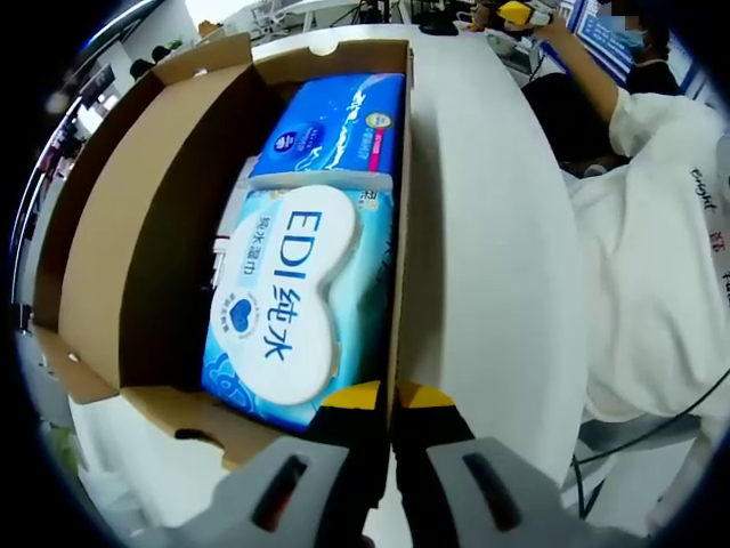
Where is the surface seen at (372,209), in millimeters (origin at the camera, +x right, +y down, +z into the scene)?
(-2, -38, 128)

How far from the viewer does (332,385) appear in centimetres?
10.2

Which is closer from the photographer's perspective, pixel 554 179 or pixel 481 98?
pixel 554 179

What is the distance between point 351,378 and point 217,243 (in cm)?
13.7

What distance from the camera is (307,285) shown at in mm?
108

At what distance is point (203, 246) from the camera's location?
15.1 centimetres

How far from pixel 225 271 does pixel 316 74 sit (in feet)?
0.66

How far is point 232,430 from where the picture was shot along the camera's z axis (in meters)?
0.09

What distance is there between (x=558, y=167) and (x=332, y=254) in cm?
26.6

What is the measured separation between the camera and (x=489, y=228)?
17.7cm

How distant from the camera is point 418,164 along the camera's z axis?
0.642 ft

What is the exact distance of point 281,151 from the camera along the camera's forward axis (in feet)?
0.45

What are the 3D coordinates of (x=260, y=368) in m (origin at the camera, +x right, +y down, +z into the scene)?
(-0.054, 0.042, 0.099)

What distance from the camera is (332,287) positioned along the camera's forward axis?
0.11 metres

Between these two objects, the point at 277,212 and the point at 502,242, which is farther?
the point at 502,242

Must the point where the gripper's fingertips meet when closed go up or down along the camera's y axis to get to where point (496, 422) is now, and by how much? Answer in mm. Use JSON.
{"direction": "down", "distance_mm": 55}

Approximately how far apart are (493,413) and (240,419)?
16.6cm

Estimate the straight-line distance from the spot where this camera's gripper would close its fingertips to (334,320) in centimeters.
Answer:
3.9

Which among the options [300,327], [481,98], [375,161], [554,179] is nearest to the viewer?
[300,327]

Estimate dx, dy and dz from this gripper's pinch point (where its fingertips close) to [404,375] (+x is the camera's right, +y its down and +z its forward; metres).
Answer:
(0.021, 0.014, 0.029)

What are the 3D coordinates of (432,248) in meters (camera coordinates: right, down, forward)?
(0.042, -0.023, 0.175)

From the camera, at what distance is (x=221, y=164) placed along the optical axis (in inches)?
6.14

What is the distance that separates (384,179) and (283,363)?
0.11m

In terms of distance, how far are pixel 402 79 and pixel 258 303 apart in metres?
0.21

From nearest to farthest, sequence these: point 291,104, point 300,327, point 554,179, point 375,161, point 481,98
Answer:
1. point 300,327
2. point 375,161
3. point 291,104
4. point 554,179
5. point 481,98

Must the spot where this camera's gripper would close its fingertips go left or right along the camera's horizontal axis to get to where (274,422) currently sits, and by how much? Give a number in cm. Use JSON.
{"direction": "left", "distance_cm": 5.1}
